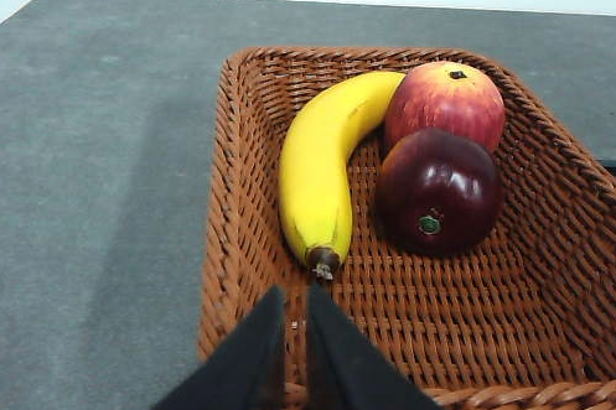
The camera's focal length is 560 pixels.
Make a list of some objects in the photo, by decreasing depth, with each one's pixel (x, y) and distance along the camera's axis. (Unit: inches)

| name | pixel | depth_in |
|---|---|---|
| dark red apple | [460, 99] | 12.5 |
| dark red apple | [438, 192] | 10.7 |
| yellow banana | [315, 204] | 10.6 |

